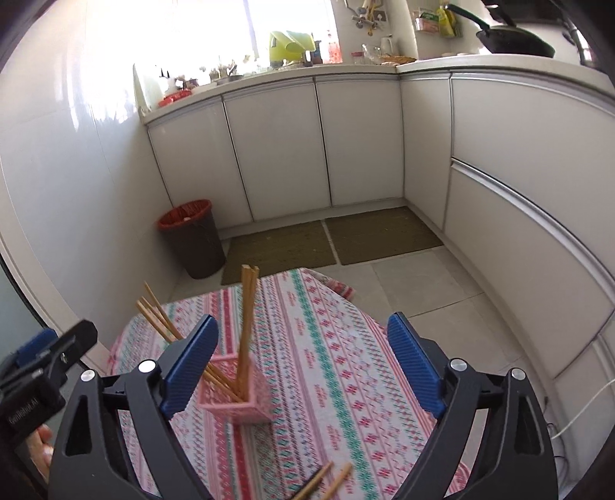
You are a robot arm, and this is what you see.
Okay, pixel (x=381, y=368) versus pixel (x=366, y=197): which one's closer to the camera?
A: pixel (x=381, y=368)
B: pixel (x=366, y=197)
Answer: A
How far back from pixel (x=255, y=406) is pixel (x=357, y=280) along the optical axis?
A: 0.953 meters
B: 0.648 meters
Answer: B
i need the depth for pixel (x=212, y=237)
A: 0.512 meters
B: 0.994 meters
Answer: B
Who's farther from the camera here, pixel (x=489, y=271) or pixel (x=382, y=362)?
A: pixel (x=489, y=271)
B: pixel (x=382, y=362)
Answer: A
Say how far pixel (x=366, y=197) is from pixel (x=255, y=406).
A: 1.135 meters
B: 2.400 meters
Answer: A
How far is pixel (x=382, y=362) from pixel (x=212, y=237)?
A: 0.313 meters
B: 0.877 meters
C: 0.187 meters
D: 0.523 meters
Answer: B
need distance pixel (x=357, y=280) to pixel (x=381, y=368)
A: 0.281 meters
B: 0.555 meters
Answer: B
